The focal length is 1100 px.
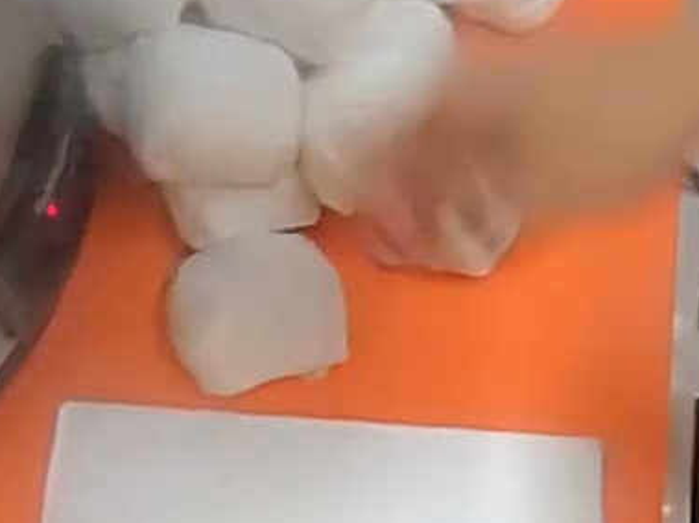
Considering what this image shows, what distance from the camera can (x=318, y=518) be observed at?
540mm

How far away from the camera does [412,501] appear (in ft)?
1.765

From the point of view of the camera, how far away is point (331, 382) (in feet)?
1.816

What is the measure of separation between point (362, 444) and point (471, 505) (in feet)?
0.203

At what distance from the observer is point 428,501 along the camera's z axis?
21.20 inches

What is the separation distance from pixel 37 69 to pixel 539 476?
1.008 ft

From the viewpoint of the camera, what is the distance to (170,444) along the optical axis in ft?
1.792

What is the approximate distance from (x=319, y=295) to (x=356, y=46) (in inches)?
4.92

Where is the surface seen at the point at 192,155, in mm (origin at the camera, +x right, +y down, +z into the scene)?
(-75, -50, 527)

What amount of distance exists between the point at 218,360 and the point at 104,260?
0.362 ft

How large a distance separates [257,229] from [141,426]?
11.7 centimetres

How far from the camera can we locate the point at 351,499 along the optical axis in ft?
1.764

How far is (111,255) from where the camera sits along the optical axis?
62.2cm

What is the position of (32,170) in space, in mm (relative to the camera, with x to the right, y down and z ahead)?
(-145, -41, 500)

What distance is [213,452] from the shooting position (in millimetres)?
548

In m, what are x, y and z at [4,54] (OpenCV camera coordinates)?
(-0.150, -0.090, 0.481)

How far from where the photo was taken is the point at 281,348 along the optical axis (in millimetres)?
555

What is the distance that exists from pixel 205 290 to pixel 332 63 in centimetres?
12.9
